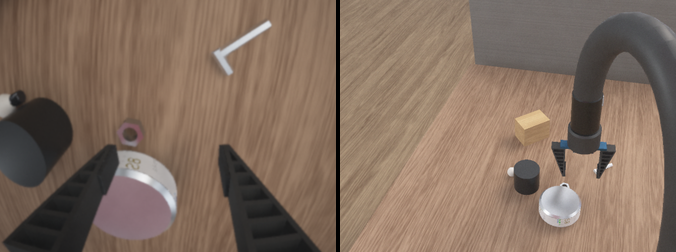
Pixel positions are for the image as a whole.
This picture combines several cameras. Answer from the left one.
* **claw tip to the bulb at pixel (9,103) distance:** 145 mm
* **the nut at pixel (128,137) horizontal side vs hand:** left
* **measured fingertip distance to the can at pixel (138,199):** 57 mm
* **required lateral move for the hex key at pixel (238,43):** right
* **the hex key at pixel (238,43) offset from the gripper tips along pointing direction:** 44 mm
